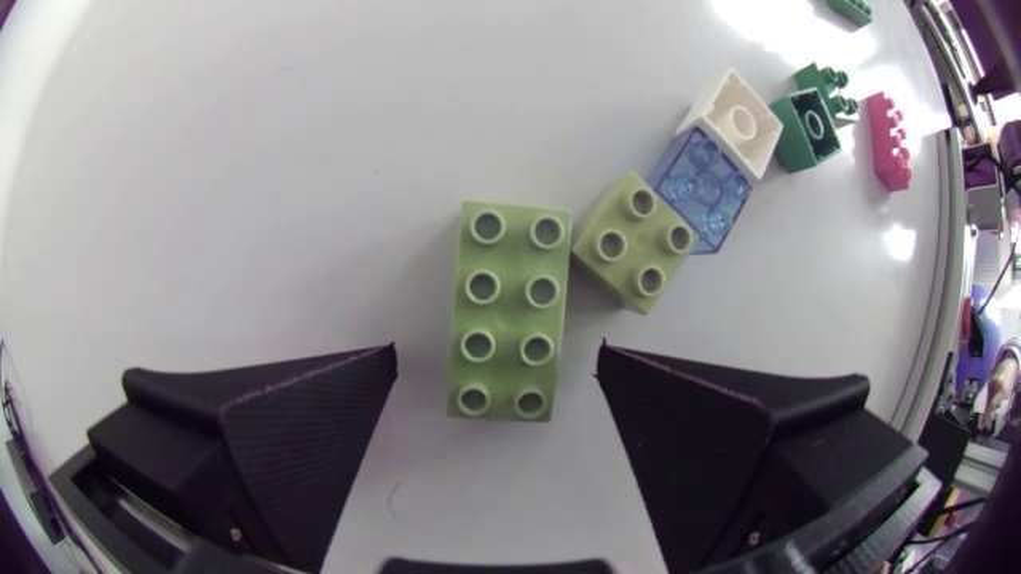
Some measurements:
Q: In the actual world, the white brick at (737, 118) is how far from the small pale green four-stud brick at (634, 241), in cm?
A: approximately 6.6 cm
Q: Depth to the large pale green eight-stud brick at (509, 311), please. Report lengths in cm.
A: approximately 9.7 cm
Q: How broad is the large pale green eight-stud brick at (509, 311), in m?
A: approximately 0.030 m
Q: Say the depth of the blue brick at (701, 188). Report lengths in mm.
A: approximately 101 mm
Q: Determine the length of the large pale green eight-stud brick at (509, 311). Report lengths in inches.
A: approximately 2.4 in
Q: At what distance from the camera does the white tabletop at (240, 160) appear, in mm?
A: approximately 116 mm
